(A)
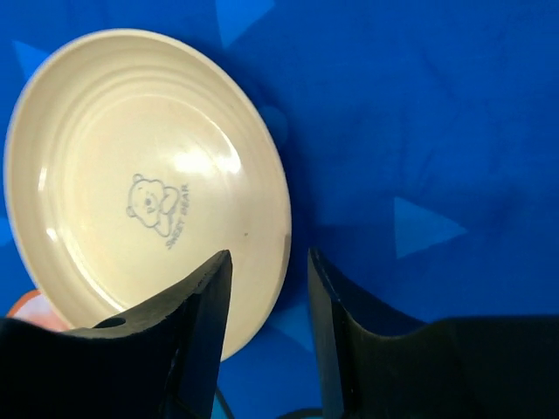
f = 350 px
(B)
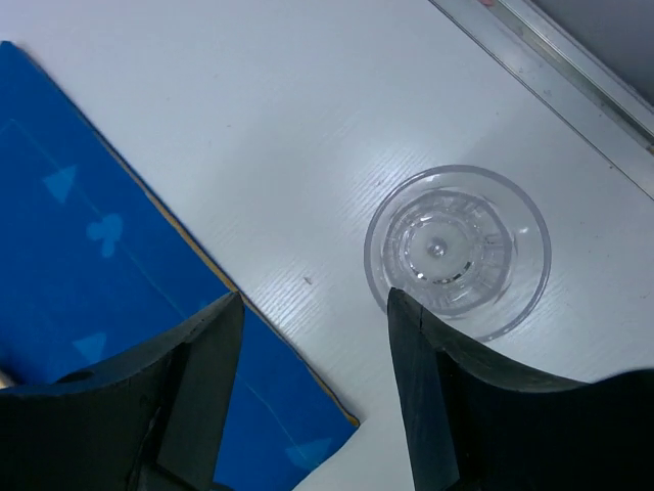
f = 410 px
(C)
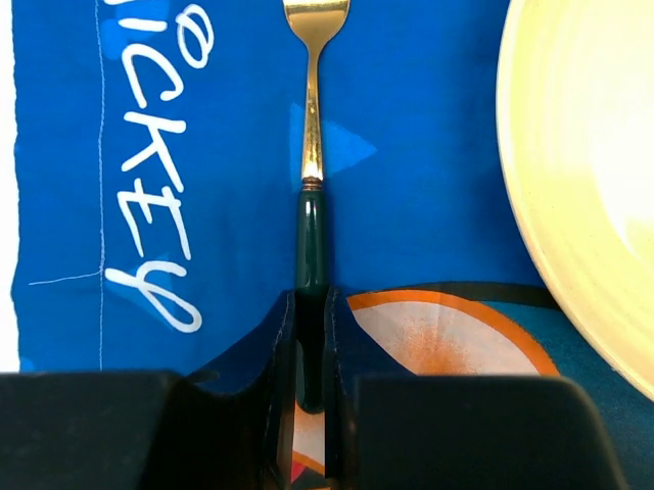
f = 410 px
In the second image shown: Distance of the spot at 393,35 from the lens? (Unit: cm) Looks like 27.6 centimeters.
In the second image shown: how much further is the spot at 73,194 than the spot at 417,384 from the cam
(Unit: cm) It's 21.6 centimeters deeper.
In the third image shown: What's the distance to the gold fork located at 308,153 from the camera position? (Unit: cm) The gold fork located at 308,153 sits about 14.0 centimeters away.
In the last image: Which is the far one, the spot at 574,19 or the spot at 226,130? Farther: the spot at 226,130
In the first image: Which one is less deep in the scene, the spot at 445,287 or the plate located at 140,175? The nearer one is the spot at 445,287.
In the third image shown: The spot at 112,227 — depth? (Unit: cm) Maybe 16.4 centimeters.
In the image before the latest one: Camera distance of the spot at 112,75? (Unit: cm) Roughly 31.4 centimeters.
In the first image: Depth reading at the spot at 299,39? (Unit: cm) Looks like 17.0 centimeters.
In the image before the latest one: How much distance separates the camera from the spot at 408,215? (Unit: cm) Roughly 27.5 centimeters.
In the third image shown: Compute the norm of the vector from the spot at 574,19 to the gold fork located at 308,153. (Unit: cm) They're about 8.6 centimeters apart.
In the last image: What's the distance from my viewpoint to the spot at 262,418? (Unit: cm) Somewhere near 6.8 centimeters.
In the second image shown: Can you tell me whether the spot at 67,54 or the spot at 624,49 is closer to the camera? Closer: the spot at 624,49
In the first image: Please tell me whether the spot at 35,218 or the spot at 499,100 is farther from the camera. I'd go with the spot at 35,218.
